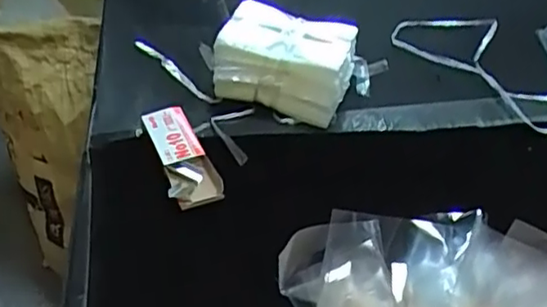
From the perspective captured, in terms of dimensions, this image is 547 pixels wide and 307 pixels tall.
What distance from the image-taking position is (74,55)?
902 mm

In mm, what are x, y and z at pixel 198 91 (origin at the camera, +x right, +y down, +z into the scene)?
(-59, -49, 486)

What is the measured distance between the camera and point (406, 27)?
564mm

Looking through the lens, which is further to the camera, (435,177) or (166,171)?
(435,177)

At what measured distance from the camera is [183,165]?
16.17 inches

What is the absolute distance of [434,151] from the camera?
0.475m

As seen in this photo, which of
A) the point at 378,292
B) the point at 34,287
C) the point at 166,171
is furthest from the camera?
the point at 34,287

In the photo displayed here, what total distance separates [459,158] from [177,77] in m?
0.232

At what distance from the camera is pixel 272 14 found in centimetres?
48.2

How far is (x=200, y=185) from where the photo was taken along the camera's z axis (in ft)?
1.325

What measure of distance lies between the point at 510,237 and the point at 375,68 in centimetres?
21.2

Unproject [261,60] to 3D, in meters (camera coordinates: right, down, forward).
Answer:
(-0.009, -0.067, 0.441)

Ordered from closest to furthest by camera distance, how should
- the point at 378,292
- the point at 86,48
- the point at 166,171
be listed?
the point at 378,292
the point at 166,171
the point at 86,48

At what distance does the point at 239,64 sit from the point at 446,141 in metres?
0.167

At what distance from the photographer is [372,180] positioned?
1.576 ft

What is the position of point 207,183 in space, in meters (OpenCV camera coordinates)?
(-0.044, 0.020, 0.410)

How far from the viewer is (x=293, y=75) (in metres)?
0.441

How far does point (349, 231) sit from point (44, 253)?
37.26 inches

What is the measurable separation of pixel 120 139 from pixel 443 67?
0.904 feet

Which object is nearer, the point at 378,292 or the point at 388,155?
the point at 378,292

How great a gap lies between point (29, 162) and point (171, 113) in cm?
63.9

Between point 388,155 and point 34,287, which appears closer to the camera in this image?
point 388,155

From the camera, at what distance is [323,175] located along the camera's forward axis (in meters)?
0.460
